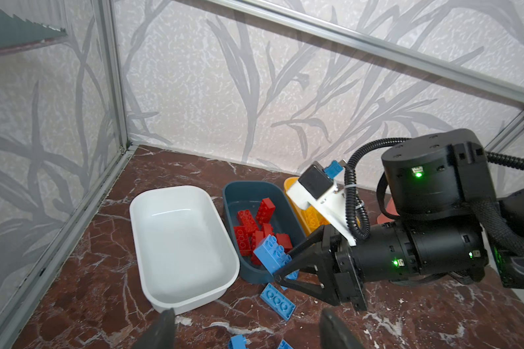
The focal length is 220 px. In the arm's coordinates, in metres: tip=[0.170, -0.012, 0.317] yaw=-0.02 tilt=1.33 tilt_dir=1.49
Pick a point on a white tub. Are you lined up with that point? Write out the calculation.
White tub: pixel (187, 257)
Going straight down, the gripper lands: below the image
Gap right in the image ≈ -0.048 m
Gap up in the image ≈ 0.230 m
Image right, in the arm's axes = (cos(yaw), sin(yaw)) = (cos(-0.02), sin(-0.02)) = (1.000, -0.020)
Image up, in the arm's axes = (-sin(yaw), cos(yaw)) = (0.020, 1.000)
Move = gap right × image right + gap up × image up = -0.048 × (1.000, -0.020) + 0.230 × (0.020, 1.000) = (-0.043, 0.231) m
Goal = tip + move = (0.170, -0.012) + (-0.043, 0.231) = (0.127, 0.219) m
Length of the move = √((-0.043)² + 0.231²) = 0.235 m
Lined up (within 0.02 m)? 0.235 ≥ 0.02, so no
